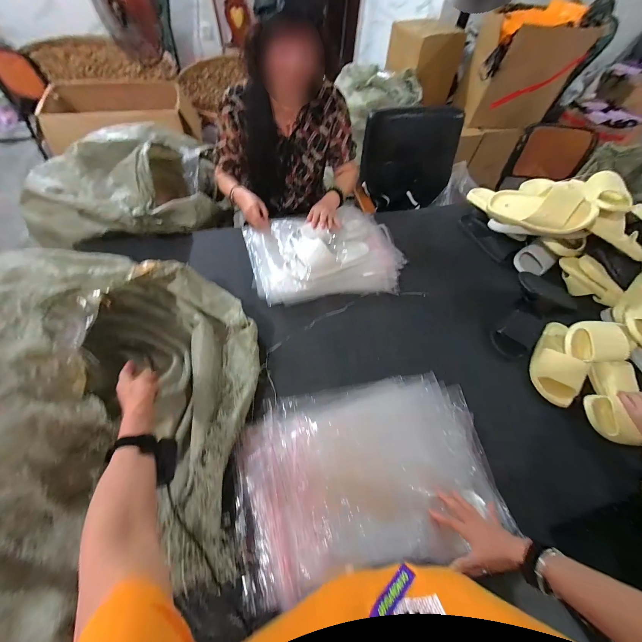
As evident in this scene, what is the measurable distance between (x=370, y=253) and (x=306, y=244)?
8.00 inches

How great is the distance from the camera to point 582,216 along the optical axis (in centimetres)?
72.6

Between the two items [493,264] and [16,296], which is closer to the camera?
[16,296]

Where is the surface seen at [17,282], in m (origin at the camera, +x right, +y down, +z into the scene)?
(-0.547, -0.070, 0.485)

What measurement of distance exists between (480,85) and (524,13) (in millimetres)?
395

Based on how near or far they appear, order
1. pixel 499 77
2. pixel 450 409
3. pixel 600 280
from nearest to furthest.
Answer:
pixel 450 409 < pixel 600 280 < pixel 499 77

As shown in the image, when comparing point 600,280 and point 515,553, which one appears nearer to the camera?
point 515,553

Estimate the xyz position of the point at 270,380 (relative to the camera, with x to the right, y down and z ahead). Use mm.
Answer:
(-125, 148, 666)

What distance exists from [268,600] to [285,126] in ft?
3.939

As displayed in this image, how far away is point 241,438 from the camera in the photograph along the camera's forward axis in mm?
576

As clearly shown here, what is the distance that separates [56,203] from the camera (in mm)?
792

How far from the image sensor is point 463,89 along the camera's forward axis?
6.904 ft

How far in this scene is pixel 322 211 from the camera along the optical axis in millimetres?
874

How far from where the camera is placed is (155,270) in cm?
63.6

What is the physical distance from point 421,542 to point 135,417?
1.823 feet

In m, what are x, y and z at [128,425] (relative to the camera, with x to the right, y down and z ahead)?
(-0.298, 0.162, 0.415)

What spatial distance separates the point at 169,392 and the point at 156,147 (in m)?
0.846

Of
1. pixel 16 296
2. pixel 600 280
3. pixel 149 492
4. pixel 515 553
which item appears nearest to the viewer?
pixel 149 492

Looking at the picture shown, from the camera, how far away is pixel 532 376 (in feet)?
2.358

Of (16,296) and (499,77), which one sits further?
(499,77)

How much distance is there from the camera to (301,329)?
2.422 feet

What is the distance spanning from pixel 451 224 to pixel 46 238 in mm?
1408

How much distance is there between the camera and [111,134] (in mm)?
960
